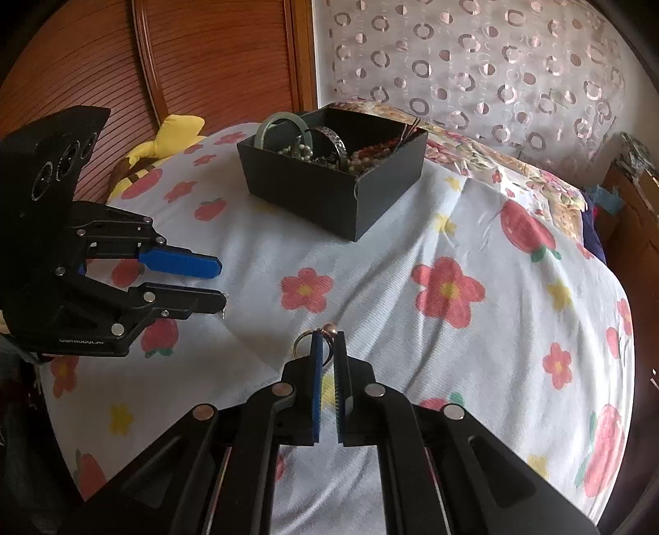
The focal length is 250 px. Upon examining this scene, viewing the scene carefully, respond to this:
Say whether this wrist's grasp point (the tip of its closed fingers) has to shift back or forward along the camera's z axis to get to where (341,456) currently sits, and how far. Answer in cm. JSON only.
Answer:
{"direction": "back", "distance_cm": 2.6}

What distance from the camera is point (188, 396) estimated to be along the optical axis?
0.121 m

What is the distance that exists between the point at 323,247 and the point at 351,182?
57mm

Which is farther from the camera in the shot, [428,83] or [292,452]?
[428,83]

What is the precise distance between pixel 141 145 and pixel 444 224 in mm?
702

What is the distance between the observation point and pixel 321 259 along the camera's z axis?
0.180 m

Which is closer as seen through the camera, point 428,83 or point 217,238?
point 217,238

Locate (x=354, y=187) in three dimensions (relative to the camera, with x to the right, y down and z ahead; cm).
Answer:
(1.6, -5.5, 14.6)

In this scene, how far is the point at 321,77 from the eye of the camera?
1686 millimetres

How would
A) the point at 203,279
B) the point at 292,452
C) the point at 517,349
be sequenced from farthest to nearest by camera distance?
the point at 203,279
the point at 517,349
the point at 292,452

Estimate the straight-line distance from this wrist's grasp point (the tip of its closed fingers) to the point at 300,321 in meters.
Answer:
0.030

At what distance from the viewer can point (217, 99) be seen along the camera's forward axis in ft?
2.340

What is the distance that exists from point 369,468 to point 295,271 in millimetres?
131

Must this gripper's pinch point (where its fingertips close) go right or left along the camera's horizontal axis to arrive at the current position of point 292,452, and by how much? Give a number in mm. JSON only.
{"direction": "left", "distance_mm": 19}

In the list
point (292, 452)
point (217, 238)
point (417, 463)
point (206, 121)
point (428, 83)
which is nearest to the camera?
point (417, 463)

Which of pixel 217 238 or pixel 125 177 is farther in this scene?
pixel 125 177

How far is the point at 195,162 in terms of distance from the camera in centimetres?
30.3

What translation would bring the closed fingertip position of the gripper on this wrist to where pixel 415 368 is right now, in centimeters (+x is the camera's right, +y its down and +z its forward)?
(4.8, 1.4, 0.0)

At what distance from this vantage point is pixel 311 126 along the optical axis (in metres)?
0.242

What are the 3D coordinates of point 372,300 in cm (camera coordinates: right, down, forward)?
(2.8, 1.4, 15.8)

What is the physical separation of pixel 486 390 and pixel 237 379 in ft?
0.473

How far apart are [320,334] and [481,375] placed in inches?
3.90

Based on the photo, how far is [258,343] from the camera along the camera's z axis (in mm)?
143

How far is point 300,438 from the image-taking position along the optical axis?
0.065 m

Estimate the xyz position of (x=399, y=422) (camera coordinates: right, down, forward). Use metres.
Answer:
(0.021, 0.042, 0.063)

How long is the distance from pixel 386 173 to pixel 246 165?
12.3cm

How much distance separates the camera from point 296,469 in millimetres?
99
